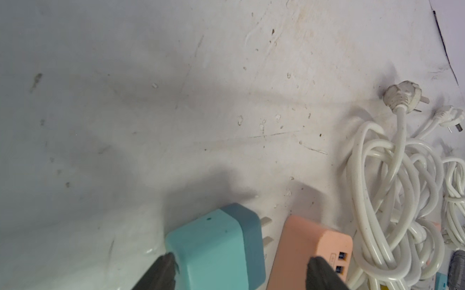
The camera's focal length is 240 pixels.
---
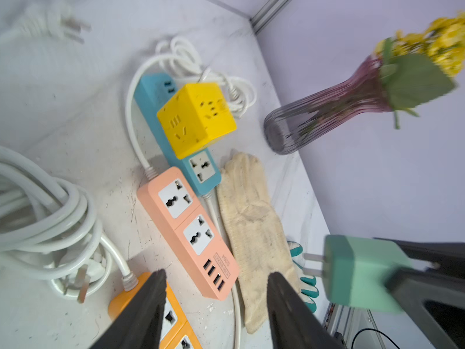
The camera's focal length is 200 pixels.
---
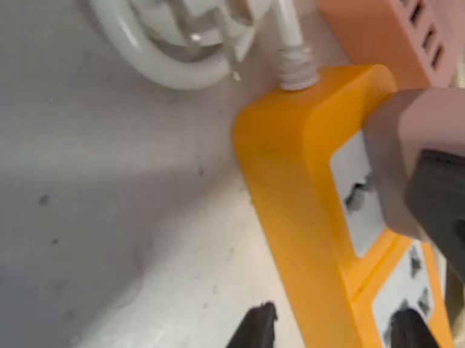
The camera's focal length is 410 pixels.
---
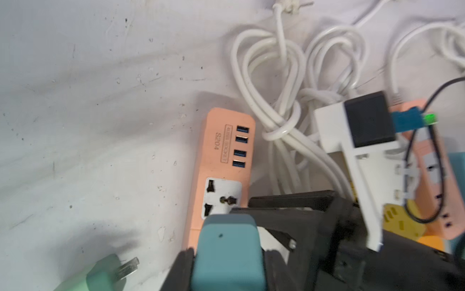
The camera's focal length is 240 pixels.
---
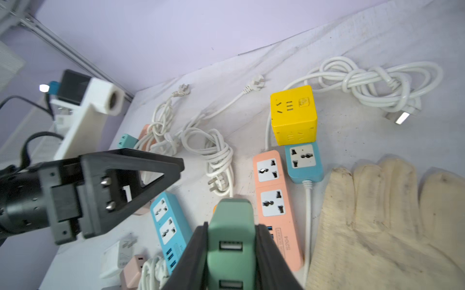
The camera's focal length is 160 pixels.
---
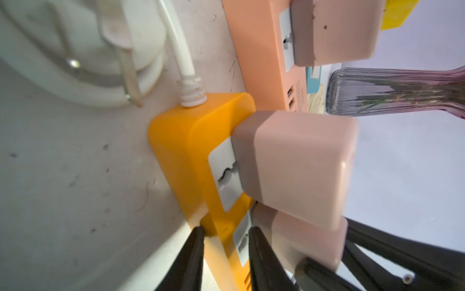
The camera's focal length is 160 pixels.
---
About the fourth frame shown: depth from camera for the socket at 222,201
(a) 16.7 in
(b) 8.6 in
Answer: (b)
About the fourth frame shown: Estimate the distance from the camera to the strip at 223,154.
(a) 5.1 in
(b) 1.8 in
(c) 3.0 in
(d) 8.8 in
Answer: (d)
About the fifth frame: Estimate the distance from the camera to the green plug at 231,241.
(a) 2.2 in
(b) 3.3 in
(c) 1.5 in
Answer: (b)
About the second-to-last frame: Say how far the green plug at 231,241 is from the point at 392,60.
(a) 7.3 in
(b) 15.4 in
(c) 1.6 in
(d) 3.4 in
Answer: (b)
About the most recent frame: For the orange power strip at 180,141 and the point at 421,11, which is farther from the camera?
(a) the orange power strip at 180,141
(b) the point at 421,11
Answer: (b)
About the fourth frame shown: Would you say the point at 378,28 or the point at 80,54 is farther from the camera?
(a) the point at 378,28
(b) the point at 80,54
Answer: (a)
